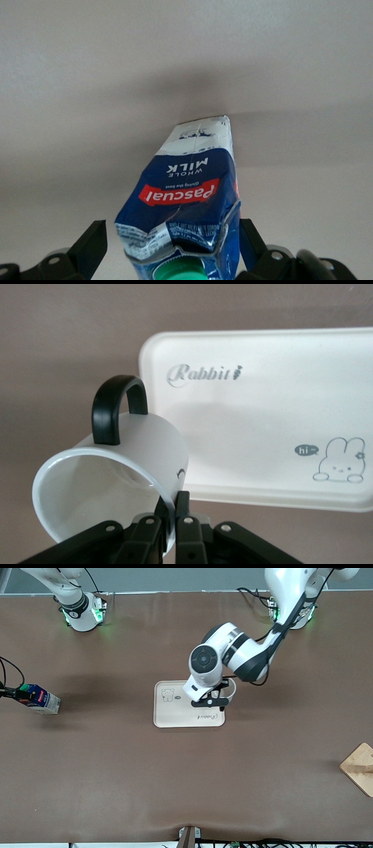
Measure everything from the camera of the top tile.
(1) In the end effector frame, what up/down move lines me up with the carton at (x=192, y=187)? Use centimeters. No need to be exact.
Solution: A correction of 3 cm up.
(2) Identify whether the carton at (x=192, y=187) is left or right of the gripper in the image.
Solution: Easy: right.
